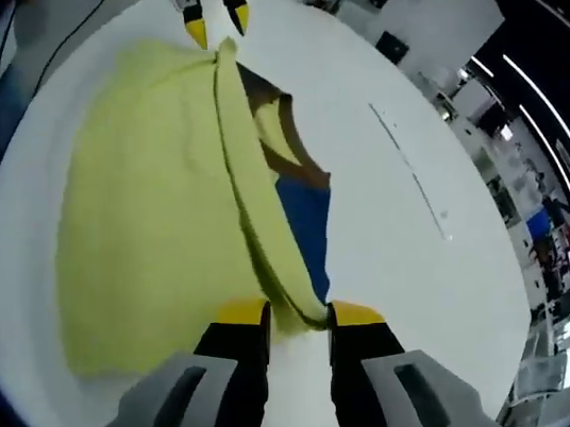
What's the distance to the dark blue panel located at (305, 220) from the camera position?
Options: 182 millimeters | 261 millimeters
182 millimeters
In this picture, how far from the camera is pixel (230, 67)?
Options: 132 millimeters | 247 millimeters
247 millimeters
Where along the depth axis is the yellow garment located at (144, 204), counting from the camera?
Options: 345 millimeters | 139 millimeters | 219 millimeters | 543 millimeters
139 millimeters
